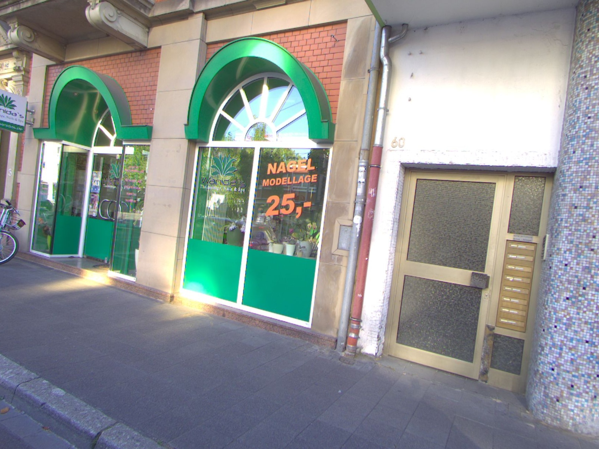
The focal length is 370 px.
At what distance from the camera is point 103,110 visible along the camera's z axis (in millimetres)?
7668

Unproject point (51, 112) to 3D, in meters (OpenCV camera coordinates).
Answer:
(-4.68, -2.04, 7.12)

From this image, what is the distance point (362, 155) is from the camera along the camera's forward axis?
4.32 m

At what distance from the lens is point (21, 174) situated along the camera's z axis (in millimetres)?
7958

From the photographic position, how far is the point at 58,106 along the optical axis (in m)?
7.10

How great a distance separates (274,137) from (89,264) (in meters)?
4.80

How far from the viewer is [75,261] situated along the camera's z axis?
7503 mm

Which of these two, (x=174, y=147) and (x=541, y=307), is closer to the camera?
(x=541, y=307)

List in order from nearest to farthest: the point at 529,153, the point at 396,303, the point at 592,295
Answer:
the point at 592,295 → the point at 529,153 → the point at 396,303

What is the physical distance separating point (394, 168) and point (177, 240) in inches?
133

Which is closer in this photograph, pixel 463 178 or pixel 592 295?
pixel 592 295

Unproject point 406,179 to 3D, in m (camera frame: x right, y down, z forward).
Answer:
(1.30, -0.53, 4.45)

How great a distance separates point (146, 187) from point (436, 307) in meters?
5.09

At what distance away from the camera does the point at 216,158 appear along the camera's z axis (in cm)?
558

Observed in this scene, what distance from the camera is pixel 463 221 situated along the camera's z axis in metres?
4.08

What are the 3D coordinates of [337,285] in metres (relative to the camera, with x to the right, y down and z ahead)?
(0.46, 0.71, 4.43)

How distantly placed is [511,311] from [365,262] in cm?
158

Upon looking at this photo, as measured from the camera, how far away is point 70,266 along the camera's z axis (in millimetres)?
6893

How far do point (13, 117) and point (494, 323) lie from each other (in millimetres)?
9124

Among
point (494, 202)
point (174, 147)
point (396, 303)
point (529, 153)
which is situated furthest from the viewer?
point (174, 147)

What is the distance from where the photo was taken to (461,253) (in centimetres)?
406

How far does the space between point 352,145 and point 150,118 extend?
11.9 feet

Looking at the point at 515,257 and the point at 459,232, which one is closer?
the point at 515,257
